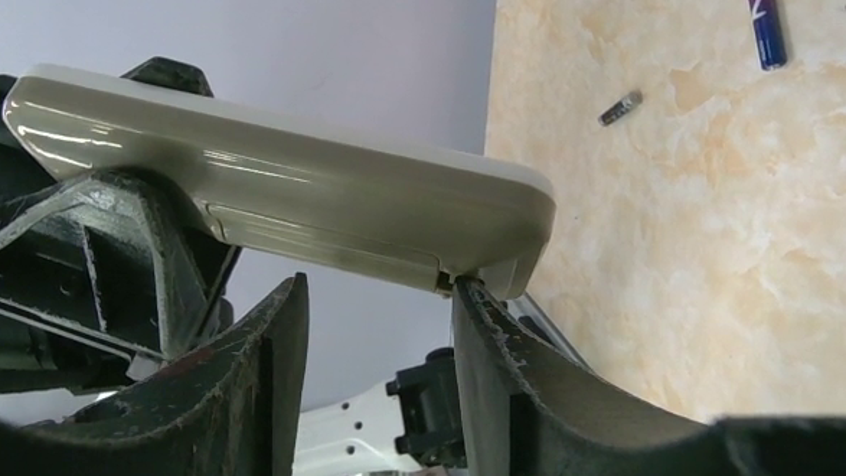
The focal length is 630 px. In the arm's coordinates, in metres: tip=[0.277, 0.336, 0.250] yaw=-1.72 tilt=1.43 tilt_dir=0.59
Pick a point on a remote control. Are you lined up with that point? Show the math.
Remote control: at (275, 188)
Spot straight below the gripper: (396, 285)
Offset right in the picture ~ 0.004 m
Offset up in the picture ~ 0.024 m
Picture right, in the arm's axes = (cos(yaw), sin(yaw)) = (cos(-1.72), sin(-1.72)) = (-0.149, -0.989)
Picture up, in the arm's axes = (-sin(yaw), cos(yaw)) = (0.989, -0.149)
Move = offset right * picture right + offset up * picture up = 0.004 * (-0.149, -0.989) + 0.024 * (0.989, -0.149) = (0.023, -0.008) m
Goal = tip + move = (0.277, 0.336) + (0.023, -0.008) = (0.300, 0.328) m
Length of the move = sqrt(0.023**2 + (-0.008)**2) = 0.024 m
Lined up (within 0.02 m)? 0.024 >= 0.02, so no
